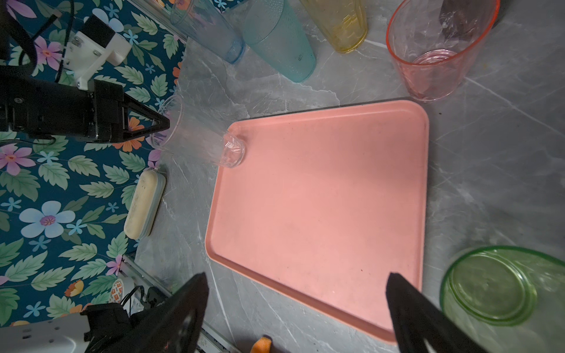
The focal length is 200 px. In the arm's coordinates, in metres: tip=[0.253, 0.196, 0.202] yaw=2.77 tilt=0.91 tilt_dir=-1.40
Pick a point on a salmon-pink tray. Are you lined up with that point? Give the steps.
Salmon-pink tray: at (316, 221)
Spot straight below the gripper: (376, 253)
Gap right in the picture ≈ -0.081 m
Gap up in the picture ≈ 0.039 m
Picture right, in the arm's axes = (cos(yaw), sin(yaw)) = (cos(2.77), sin(2.77)) = (-0.932, 0.363)
Picture up, in the arm's axes = (-sin(yaw), cos(yaw)) = (-0.363, -0.932)
Move = gap right × picture right + gap up × picture up = -0.081 × (-0.932, 0.363) + 0.039 × (-0.363, -0.932) = (0.061, -0.066) m
Target = tip + move = (0.253, 0.196) + (0.061, -0.066) = (0.314, 0.130) m
Distance to move = √(0.061² + (-0.066)²) = 0.090 m
Lined up (within 0.02 m)? 0.090 ≥ 0.02, so no
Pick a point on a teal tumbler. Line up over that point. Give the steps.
Teal tumbler: at (273, 33)
Spot straight below the gripper: (376, 253)
Gap right in the picture ≈ -0.078 m
Gap up in the picture ≈ 0.261 m
Picture right, in the arm's axes = (cos(yaw), sin(yaw)) = (cos(2.77), sin(2.77)) = (-0.932, 0.363)
Picture up, in the arm's axes = (-sin(yaw), cos(yaw)) = (-0.363, -0.932)
Move = gap right × picture right + gap up × picture up = -0.078 × (-0.932, 0.363) + 0.261 × (-0.363, -0.932) = (-0.022, -0.272) m
Target = tip + move = (0.253, 0.196) + (-0.022, -0.272) = (0.231, -0.076) m
Distance to move = √((-0.022)² + (-0.272)²) = 0.273 m
Lined up before the move (within 0.02 m)? 0.273 ≥ 0.02, so no
